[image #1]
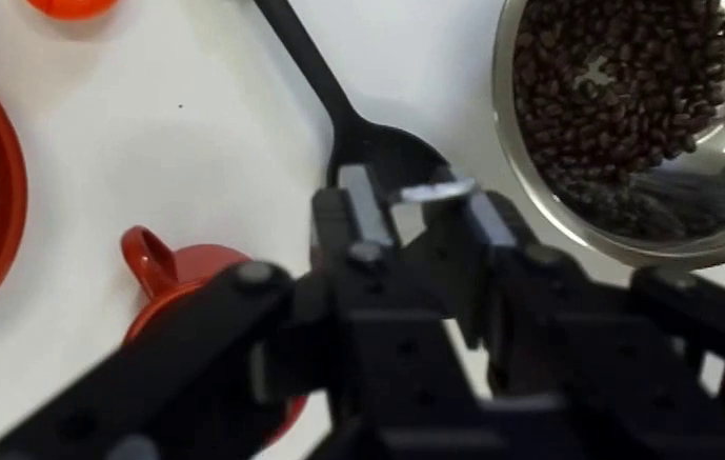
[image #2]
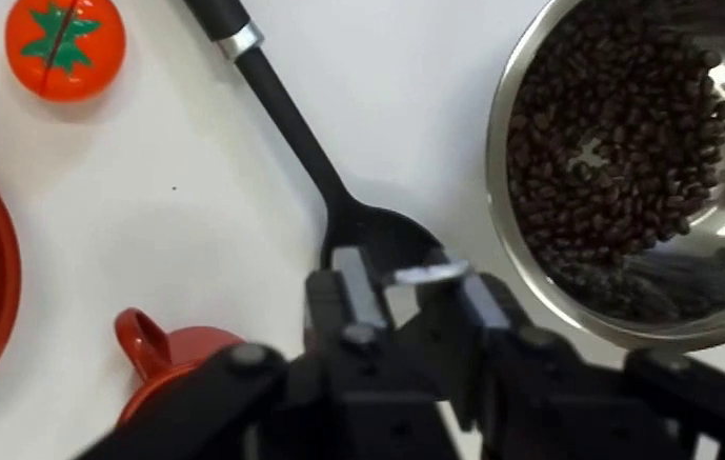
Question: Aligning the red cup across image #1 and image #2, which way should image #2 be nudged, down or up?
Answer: up

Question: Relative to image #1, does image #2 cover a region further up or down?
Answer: up

